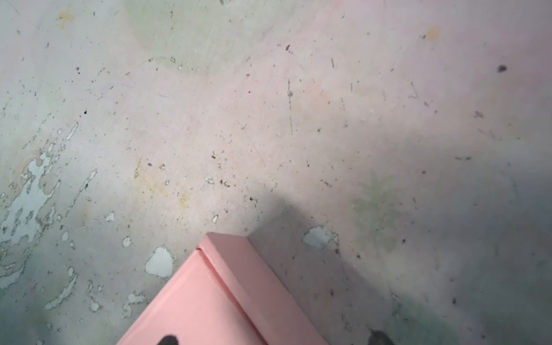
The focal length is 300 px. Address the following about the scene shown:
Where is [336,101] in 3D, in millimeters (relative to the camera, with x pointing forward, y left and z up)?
(156, -32, 34)

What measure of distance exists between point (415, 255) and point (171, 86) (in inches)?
6.89

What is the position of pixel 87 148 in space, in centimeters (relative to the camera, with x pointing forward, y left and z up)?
(22.6, 14.6, 1.7)

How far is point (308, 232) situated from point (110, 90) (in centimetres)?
18.5

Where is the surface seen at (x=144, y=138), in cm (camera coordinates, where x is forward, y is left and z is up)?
(20.4, 9.2, 2.1)

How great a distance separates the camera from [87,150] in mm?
225

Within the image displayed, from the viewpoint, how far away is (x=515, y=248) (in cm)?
11.9

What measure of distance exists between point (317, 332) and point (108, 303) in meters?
0.142

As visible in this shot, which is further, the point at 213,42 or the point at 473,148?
the point at 213,42

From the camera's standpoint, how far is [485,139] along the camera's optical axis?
0.423ft

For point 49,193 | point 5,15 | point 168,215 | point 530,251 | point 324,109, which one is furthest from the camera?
point 5,15

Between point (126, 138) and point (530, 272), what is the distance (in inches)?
9.18

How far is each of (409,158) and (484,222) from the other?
0.038 m

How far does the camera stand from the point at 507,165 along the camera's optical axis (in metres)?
0.124

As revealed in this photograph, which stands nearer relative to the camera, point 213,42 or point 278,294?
point 278,294

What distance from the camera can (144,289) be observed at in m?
0.183

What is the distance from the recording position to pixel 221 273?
12.0 centimetres

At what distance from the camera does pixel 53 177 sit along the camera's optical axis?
0.236 meters

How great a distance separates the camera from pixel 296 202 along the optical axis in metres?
0.155

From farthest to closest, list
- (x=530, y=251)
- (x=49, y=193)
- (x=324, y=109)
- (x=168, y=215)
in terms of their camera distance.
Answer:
(x=49, y=193)
(x=168, y=215)
(x=324, y=109)
(x=530, y=251)

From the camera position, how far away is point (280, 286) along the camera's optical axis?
0.147 meters

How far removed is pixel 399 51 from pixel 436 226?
0.080m

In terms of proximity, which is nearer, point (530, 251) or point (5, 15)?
point (530, 251)
